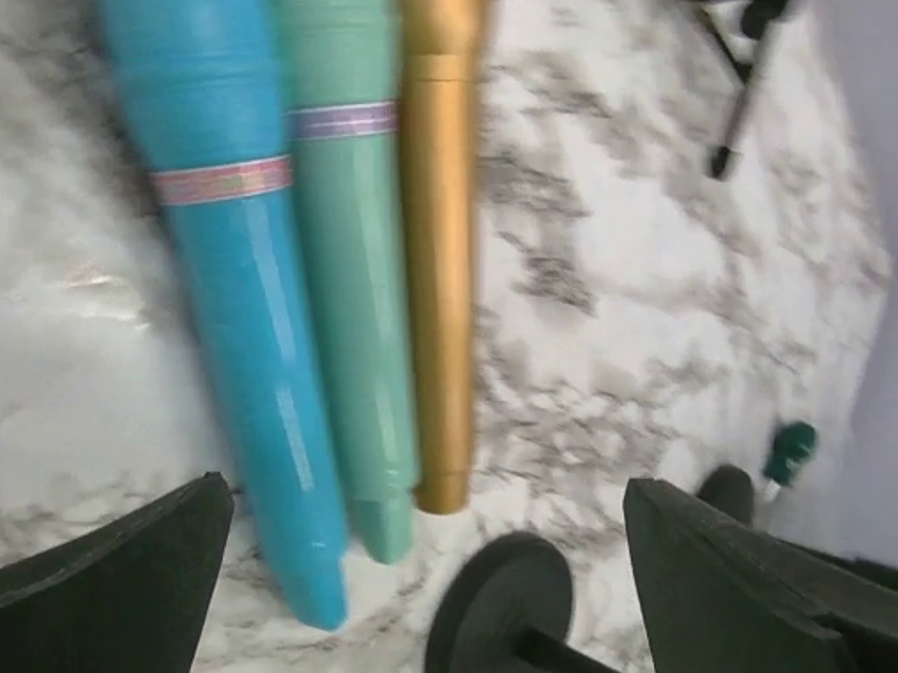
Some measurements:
Query: If this photo were printed on thin paper and viewed through the back against a light, would the turquoise microphone at pixel 191,39 appear to the left or right of the gold microphone at pixel 442,7?
Result: Right.
Query: After a horizontal flip of the picture, would the gold microphone at pixel 442,7 sit further to the right or left than the turquoise microphone at pixel 191,39?
Result: Left.
